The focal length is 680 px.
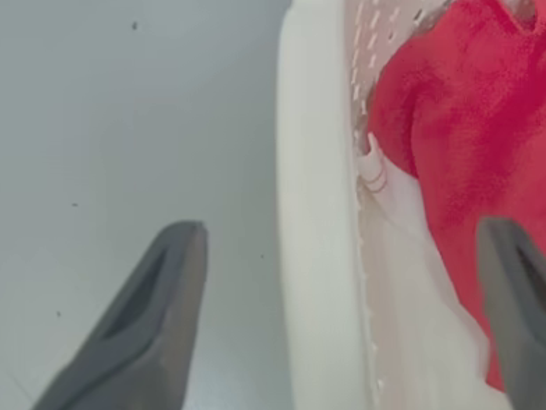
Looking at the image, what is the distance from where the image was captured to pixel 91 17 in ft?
0.956

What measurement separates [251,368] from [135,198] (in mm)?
82

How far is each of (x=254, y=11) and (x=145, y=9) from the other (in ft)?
0.146

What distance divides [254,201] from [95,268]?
0.223 feet

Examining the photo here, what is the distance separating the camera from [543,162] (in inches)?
8.42

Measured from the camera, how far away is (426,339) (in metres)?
0.235

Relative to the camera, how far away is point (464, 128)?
218 millimetres

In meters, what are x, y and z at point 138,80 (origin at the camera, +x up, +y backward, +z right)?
(0.052, -0.289, -0.054)

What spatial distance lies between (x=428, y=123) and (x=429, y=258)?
48 millimetres

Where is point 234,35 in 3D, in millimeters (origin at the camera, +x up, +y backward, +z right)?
(71, -289, -16)

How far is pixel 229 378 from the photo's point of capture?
27.0 centimetres

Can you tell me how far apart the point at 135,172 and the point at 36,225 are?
0.144 feet

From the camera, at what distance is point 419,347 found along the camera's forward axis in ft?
0.768

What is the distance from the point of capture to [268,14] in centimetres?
28.8

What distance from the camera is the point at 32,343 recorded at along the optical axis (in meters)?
0.283

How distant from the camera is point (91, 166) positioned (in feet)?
0.944

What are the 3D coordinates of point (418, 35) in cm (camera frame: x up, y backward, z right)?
(5.4, -21.5, 4.6)
